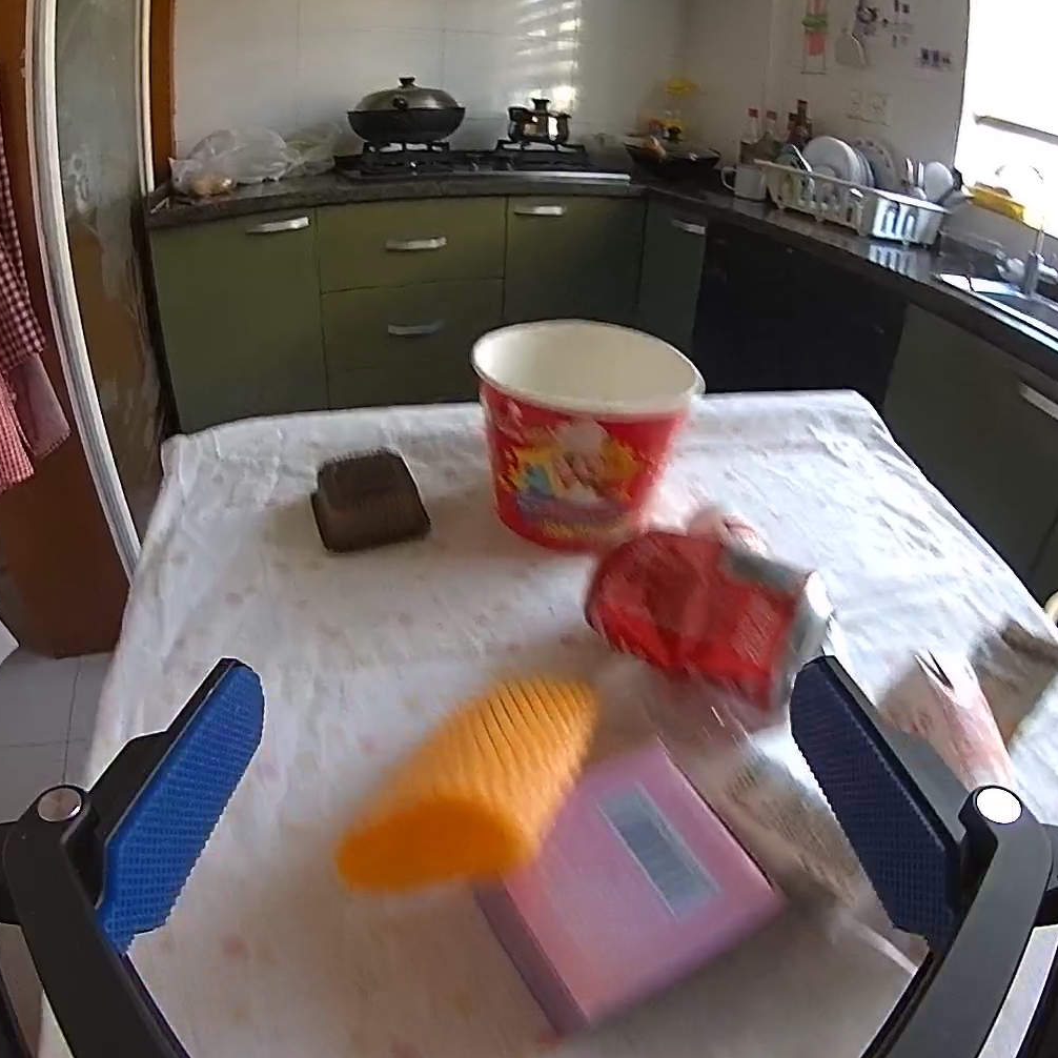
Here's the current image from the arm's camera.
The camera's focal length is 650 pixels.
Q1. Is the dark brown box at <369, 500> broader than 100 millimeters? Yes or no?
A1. no

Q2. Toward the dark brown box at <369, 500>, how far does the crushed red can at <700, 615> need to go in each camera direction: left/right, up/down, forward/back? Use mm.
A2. 172 millimeters to the left, then 50 millimeters up, then 114 millimeters forward

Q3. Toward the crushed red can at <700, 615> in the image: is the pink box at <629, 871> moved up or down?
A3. up

